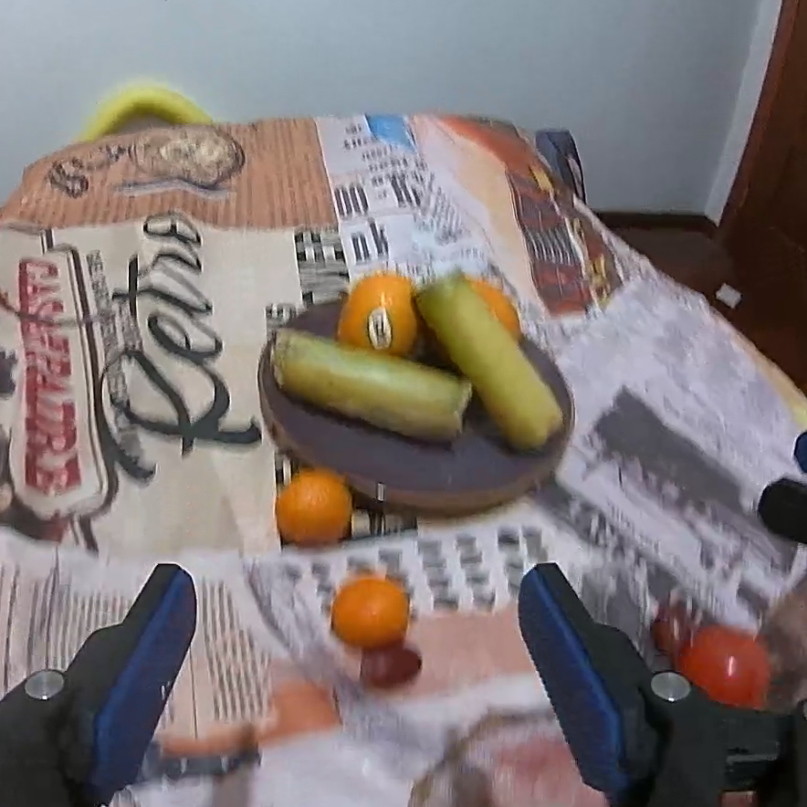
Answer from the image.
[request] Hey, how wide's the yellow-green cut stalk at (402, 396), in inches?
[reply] In reality, the yellow-green cut stalk at (402, 396) is 1.5 inches wide.
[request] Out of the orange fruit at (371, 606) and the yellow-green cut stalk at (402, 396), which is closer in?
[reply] In this photo, of the orange fruit at (371, 606) and the yellow-green cut stalk at (402, 396), the one closer to the camera is the orange fruit.
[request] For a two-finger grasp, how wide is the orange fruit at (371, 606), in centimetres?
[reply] The width of the orange fruit at (371, 606) is 3.3 centimetres.
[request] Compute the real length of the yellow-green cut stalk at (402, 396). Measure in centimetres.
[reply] The object referred to as the yellow-green cut stalk at (402, 396) is roughly 10.9 centimetres long.
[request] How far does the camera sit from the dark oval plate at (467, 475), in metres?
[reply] Looking through the camera, the dark oval plate at (467, 475) is about 0.300 metres away.
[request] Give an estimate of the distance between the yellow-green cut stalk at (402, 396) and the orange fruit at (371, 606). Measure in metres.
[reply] Measured point to point, the yellow-green cut stalk at (402, 396) and the orange fruit at (371, 606) are 0.121 metres apart.
